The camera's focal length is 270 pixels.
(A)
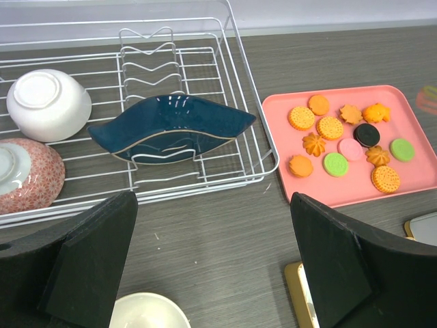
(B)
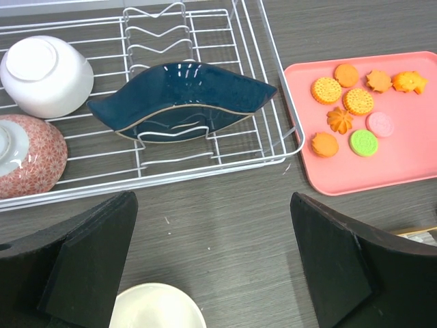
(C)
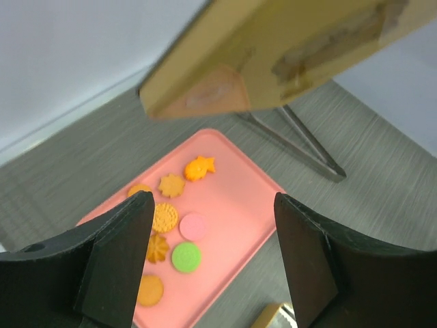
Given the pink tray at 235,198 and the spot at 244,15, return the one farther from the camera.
The pink tray at 235,198 is further away.
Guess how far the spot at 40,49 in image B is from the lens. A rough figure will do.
It's roughly 32 cm from the lens.
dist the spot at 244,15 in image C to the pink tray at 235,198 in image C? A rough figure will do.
Roughly 41 cm in a straight line.
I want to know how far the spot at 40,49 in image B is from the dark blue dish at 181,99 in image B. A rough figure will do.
Straight line: 21 cm.
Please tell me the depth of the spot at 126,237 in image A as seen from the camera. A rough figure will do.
13 cm, roughly.
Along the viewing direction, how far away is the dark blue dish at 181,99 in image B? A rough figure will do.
Approximately 26 cm.
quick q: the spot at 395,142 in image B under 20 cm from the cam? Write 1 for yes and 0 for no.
0
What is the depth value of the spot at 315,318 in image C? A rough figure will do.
Around 9 cm.
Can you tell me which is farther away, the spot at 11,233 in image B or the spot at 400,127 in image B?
Probably the spot at 400,127 in image B.
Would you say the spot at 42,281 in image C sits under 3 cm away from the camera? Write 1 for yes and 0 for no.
0
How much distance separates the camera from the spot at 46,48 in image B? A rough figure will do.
33 cm or so.
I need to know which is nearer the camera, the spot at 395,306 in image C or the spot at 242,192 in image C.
It looks like the spot at 395,306 in image C is nearer.
